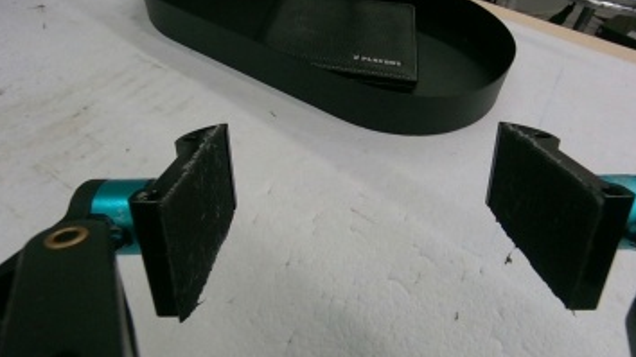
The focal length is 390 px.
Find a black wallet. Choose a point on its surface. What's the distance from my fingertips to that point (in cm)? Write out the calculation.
Where the fingertips would meet: pixel (361, 192), depth ≈ 11.2 cm
Black wallet: pixel (347, 33), depth ≈ 28.0 cm
Forward = object depth − fingertip depth = 28.0 − 11.2 = 16.8 cm
Right of the fingertips ≈ 0.4 cm
Down from the fingertips ≈ -10.5 cm
Distance = √(forward² + right² + down²) = √(16.8² + 0.4² + (-10.5)²) = 19.8 cm
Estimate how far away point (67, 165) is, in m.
0.199
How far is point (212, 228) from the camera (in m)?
0.097
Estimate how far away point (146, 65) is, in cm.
26.3
